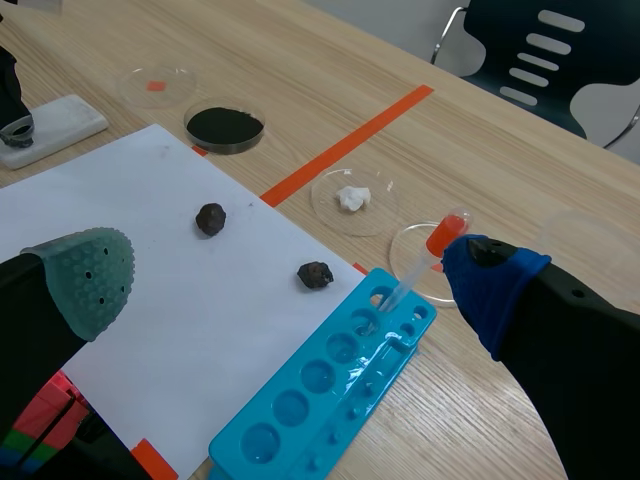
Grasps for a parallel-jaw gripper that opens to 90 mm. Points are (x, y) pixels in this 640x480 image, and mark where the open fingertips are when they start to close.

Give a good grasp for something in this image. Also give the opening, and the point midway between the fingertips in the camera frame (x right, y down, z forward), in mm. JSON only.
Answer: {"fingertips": [[311, 249], [317, 313]], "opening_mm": 62, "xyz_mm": [-10, 35, 325]}

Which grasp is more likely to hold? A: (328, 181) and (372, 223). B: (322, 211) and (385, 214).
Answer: A

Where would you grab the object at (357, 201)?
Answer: [[322, 200], [383, 204]]

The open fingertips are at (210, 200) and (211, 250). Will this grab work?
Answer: Yes

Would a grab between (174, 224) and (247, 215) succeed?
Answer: Yes

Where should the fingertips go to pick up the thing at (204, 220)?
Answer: [[184, 227], [238, 220]]

